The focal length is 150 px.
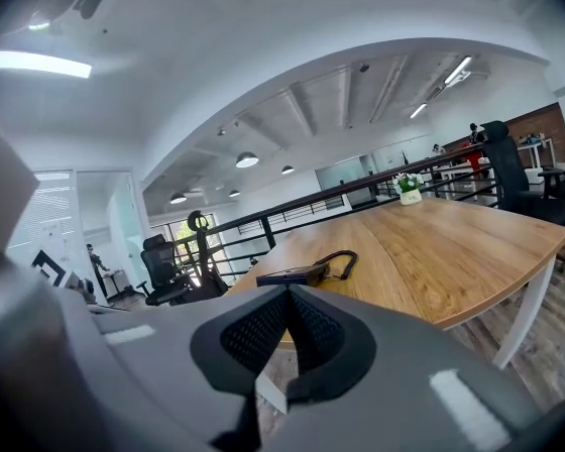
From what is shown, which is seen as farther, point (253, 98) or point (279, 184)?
point (279, 184)

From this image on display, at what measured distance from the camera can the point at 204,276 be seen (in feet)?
3.604

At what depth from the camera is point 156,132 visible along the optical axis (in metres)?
1.683

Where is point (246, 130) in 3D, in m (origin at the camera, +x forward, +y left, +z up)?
(3.800, 1.048, 2.692)

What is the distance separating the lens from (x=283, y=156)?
227.55 inches

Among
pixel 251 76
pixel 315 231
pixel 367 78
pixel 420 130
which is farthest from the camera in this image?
pixel 420 130

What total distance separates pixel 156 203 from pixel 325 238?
17.626 feet

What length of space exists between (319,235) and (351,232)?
184mm

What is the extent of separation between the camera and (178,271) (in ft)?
6.018

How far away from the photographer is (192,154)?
12.430 ft

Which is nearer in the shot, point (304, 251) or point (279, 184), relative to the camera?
point (304, 251)

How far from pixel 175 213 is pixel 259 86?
4880 millimetres

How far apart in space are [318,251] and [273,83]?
5.095ft

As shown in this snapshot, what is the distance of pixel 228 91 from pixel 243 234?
5825 mm

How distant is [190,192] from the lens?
191.36 inches

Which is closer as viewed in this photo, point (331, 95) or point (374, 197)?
point (331, 95)

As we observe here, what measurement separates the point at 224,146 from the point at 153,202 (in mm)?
2839

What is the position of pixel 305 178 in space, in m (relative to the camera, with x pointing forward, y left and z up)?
(5.939, -0.921, 1.943)

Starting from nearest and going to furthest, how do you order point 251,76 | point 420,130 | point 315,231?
point 315,231
point 251,76
point 420,130

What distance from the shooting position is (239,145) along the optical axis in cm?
443.9

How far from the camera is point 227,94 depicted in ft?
3.922

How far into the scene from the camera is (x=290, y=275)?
0.934ft

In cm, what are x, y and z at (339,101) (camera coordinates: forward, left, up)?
(336.4, -162.5, 354.3)
